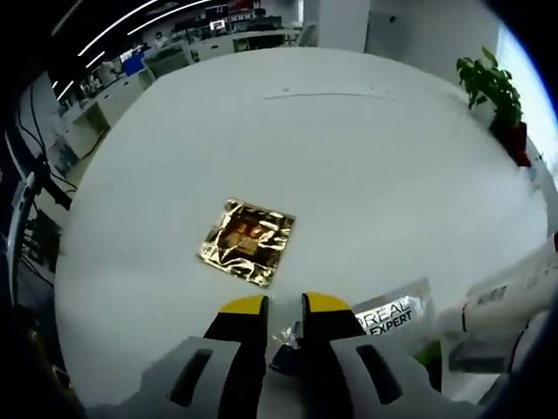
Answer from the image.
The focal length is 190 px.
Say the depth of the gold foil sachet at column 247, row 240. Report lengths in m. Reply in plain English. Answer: From the lens, the gold foil sachet at column 247, row 240 is about 0.148 meters away.
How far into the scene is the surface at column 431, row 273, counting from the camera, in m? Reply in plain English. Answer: In camera coordinates, the surface at column 431, row 273 has a depth of 0.120 meters.
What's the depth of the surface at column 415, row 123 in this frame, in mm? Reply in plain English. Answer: From the viewpoint of this photo, the surface at column 415, row 123 is 244 millimeters away.
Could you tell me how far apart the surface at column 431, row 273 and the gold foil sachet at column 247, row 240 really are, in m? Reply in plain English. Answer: Measured in 3D, the distance from the surface at column 431, row 273 to the gold foil sachet at column 247, row 240 is 0.170 meters.
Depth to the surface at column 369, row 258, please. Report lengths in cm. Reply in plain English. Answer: The range from the camera to the surface at column 369, row 258 is 13.5 centimeters.
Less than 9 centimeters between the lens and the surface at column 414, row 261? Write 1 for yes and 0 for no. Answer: 0
